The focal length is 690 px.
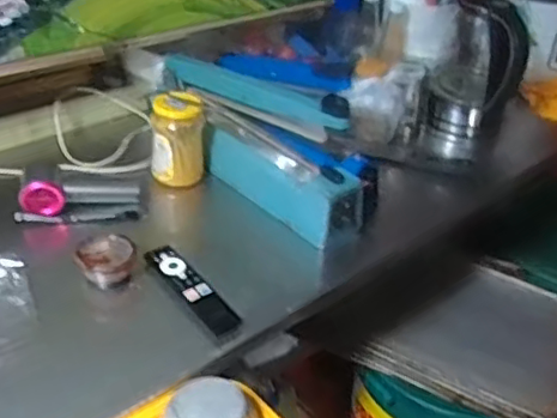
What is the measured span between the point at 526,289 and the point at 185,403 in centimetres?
78.5

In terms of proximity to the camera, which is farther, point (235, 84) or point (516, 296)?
point (516, 296)

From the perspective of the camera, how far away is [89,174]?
1.06m

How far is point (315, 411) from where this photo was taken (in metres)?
1.67

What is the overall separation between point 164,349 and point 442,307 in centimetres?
56.4

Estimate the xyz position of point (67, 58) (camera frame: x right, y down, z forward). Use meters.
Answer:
(-0.310, -0.223, 1.031)

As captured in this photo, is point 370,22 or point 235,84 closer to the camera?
point 235,84

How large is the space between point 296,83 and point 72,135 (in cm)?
39.8

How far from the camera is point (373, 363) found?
1154mm

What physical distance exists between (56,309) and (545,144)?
1150mm

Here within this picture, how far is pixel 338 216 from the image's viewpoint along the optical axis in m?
0.95

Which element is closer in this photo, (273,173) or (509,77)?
(273,173)

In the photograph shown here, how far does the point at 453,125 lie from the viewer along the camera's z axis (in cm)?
125.2

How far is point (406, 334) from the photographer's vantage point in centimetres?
116.1

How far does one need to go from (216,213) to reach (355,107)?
1.011 feet

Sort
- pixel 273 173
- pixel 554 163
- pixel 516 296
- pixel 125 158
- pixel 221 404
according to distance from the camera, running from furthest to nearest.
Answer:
pixel 554 163 > pixel 516 296 > pixel 125 158 > pixel 273 173 > pixel 221 404

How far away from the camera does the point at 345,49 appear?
131.2cm

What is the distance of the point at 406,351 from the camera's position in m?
1.14

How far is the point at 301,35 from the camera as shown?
130.7cm

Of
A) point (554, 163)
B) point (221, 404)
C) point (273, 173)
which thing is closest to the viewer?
point (221, 404)

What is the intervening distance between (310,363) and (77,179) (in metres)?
0.84

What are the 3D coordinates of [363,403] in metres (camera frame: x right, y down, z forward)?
(0.160, 0.361, 1.283)

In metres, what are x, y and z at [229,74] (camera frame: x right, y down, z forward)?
(-0.076, -0.211, 1.081)
